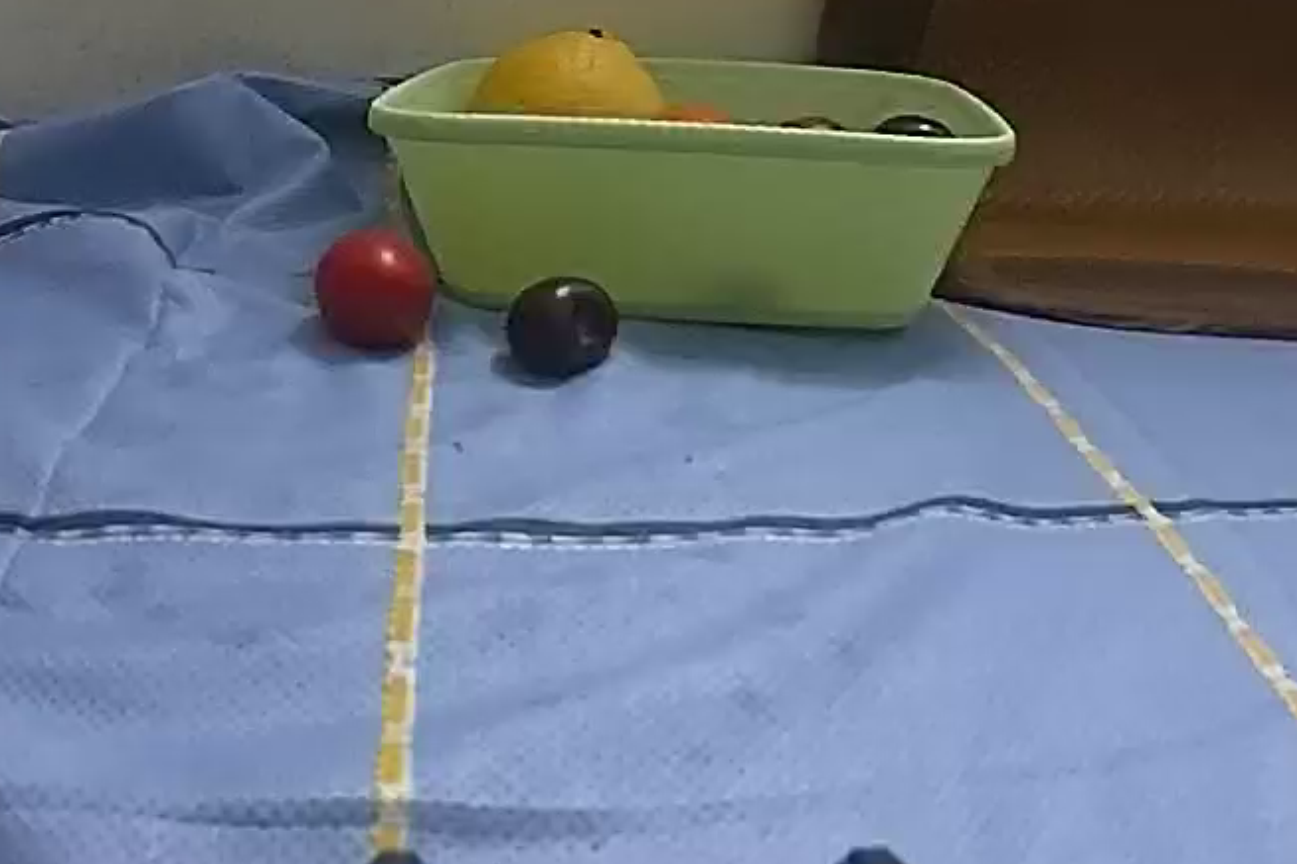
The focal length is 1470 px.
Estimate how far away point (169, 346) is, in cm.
33.8
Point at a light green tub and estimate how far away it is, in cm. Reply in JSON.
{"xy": [698, 216], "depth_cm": 36.5}
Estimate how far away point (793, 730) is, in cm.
22.3
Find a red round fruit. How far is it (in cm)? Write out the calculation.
Pixel: (376, 289)
Edges: (314, 297), (433, 280)
Apparent span = √((433 - 314)² + (297 - 280)²) = 120 px
Real span ≈ 2.9 cm
Distance = focal length × real span / apparent span = 1470 × 2.9 / 120 = 35.5 cm
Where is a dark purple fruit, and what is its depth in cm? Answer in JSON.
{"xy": [558, 325], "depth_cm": 33.6}
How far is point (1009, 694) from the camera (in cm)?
23.9
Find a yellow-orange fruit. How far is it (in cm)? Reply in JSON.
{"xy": [568, 78], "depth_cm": 44.5}
